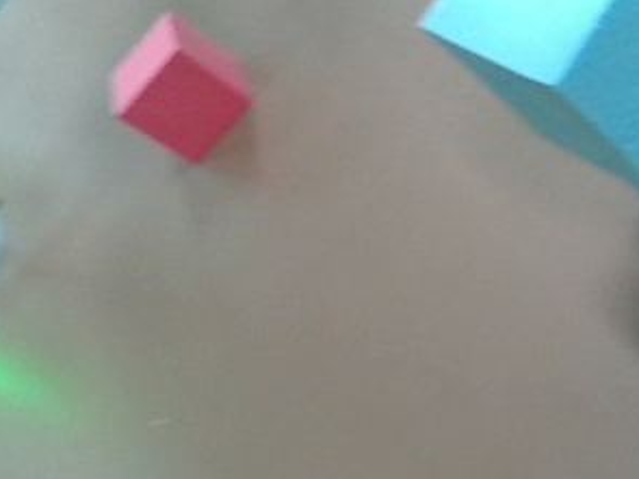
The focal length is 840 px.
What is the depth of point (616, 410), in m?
0.268
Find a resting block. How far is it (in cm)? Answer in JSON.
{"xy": [178, 89], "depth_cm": 51.7}
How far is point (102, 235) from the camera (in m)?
0.595
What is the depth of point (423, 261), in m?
0.362
